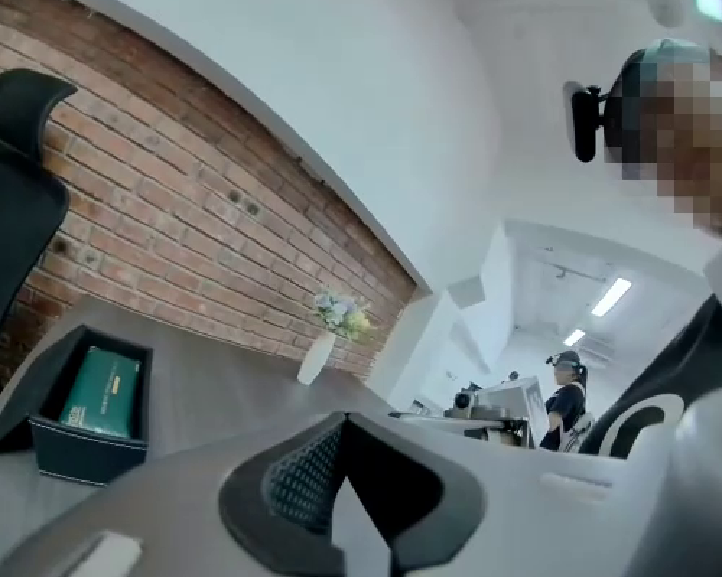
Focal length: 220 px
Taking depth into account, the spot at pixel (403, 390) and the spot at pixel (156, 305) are 136.8 centimetres apart.
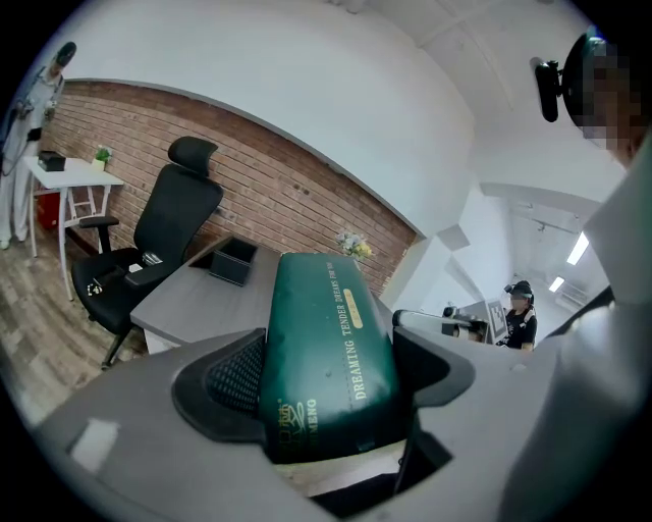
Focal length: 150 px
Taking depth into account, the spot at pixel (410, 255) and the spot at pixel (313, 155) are 116.1 centimetres apart.
